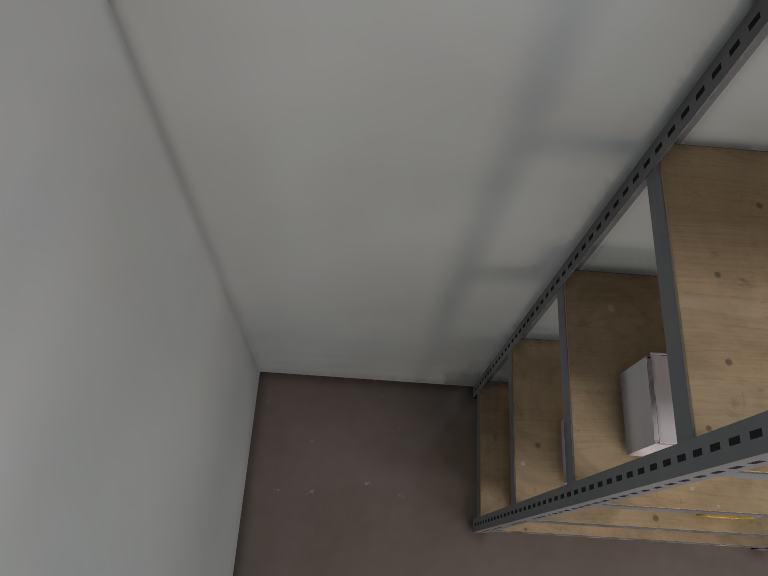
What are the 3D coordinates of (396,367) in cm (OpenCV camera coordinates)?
(3.8, 24.3, 202.9)

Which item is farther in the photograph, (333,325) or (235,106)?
(333,325)

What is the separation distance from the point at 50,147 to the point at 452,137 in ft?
1.724

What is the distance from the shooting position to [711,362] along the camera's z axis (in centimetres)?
79.7

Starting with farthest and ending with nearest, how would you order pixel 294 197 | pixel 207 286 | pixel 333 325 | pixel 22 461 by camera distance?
pixel 333 325, pixel 207 286, pixel 294 197, pixel 22 461

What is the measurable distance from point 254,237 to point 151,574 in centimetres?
61.2

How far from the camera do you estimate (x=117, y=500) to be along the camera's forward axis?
902mm

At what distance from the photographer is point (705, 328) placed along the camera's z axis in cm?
81.4

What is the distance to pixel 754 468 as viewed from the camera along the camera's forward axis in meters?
0.750

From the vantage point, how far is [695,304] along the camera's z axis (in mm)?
826

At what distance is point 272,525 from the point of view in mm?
1980

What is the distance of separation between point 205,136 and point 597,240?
25.87 inches

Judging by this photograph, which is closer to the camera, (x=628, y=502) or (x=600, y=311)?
(x=628, y=502)

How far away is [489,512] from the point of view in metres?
1.936

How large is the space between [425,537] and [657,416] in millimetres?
1108

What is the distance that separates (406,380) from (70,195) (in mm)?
1574

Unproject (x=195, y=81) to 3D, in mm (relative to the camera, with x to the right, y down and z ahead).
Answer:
(-246, -270, 866)

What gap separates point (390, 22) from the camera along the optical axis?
2.474ft

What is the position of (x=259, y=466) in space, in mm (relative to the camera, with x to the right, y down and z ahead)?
(-384, 550, 2044)

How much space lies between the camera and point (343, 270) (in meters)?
1.390

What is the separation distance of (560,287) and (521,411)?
1.437ft

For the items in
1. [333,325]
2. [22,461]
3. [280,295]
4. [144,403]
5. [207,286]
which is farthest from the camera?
[333,325]

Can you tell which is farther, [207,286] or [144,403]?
[207,286]
